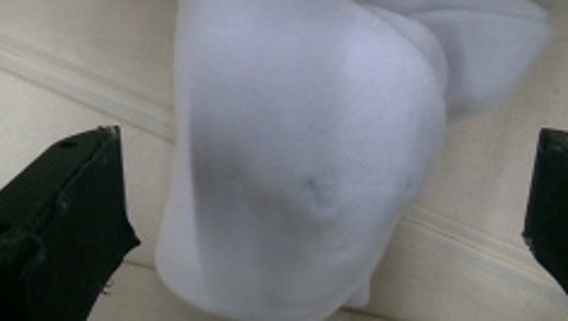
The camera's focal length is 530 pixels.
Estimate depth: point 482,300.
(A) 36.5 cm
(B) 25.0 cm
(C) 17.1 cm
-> C
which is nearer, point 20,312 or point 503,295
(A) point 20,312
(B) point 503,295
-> A
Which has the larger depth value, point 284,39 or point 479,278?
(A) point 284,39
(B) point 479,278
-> B
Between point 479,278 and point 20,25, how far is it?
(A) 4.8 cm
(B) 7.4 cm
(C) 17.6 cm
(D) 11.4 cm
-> C
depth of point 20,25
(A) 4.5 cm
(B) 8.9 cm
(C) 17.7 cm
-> C
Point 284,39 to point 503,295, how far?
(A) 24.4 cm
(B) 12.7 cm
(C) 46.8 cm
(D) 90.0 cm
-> B
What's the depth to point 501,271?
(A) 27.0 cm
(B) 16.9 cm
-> B
